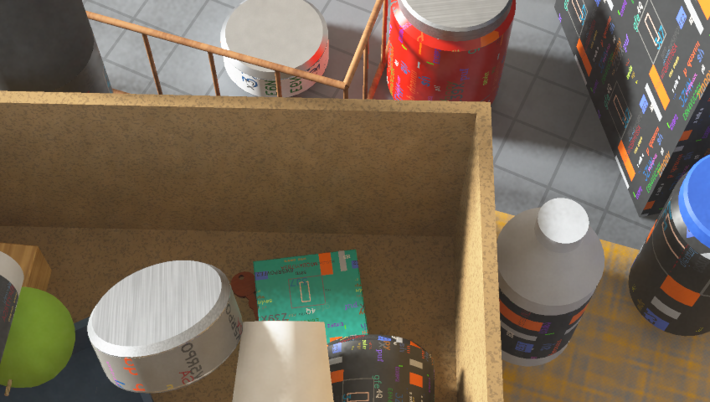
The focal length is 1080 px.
Prompt: camera to the can @ <166, 327> distance pls
I need it in cm. No need to be exact.
Response: 60

Prompt: Roughly how far is point <454, 241> from the key @ <245, 289> in the actual scene, in cm? No need to be exact.
Response: 16

Prompt: Farther one, the bottle @ <545, 280> or the key @ <245, 289>?
Response: key

Prompt: Does point <582, 82> appear deeper in the image than point <224, 294>? (yes/no)
Response: Yes

Prompt: What's the z-distance of point <597, 315> from the camera, in cm? No need to be exact.
Response: 77

Prompt: how far is it the bottle @ <545, 280> to the can @ <166, 327>
I need it in cm. No need to be exact.
Response: 23

Prompt: Report the depth value at point <340, 281>. I need it in cm. No need to be exact.
Response: 75

Prompt: Work out how far point <101, 260> is from the camera's viewpoint. I need it in cm. No need to be exact.
Response: 79

